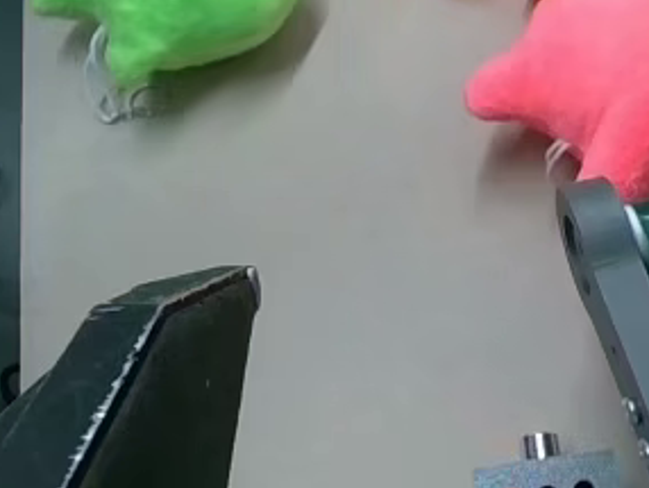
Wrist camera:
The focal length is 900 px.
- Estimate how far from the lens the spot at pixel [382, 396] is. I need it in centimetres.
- 28.5 centimetres
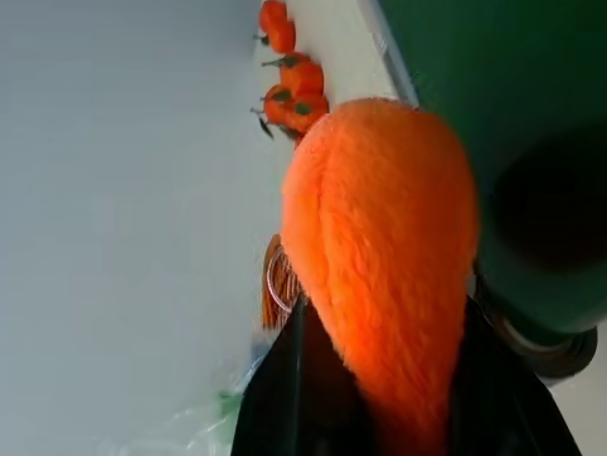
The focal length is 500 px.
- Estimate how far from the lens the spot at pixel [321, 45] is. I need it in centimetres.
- 50.1 centimetres
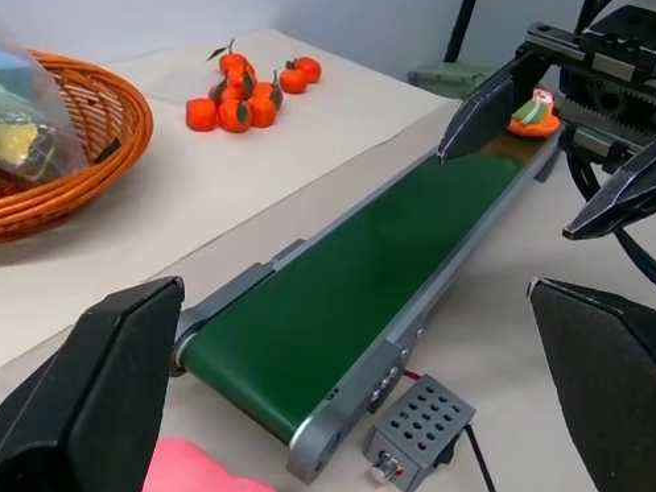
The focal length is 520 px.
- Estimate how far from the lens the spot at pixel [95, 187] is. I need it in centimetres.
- 39.4 centimetres
